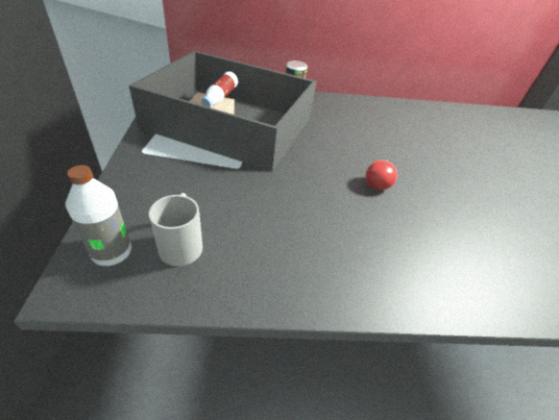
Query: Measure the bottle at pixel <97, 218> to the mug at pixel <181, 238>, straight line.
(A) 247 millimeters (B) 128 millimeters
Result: B
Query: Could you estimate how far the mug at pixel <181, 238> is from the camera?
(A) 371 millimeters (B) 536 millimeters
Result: B
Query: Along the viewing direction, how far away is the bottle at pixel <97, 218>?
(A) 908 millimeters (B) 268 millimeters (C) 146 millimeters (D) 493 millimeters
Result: D
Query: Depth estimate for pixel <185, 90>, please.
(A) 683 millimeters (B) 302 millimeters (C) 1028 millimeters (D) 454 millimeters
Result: C
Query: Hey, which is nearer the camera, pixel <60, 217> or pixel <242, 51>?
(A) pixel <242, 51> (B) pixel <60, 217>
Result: B
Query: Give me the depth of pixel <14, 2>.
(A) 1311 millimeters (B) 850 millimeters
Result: B
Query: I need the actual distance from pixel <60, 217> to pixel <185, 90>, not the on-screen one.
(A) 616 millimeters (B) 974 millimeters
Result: A
